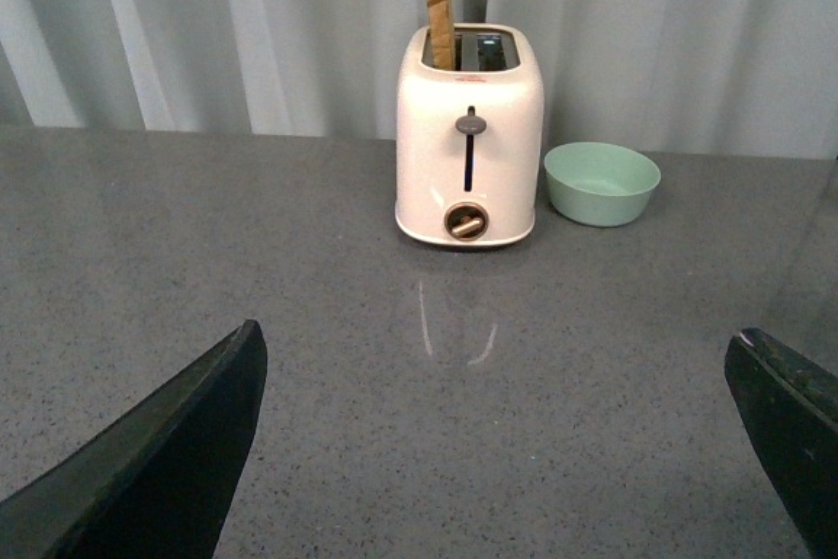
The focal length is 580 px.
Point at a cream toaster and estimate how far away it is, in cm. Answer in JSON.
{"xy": [471, 121], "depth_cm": 45.7}
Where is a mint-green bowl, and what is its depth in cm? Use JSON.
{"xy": [616, 174], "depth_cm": 65.6}
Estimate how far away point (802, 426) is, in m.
0.081
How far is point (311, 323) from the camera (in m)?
0.464
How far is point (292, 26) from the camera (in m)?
0.689
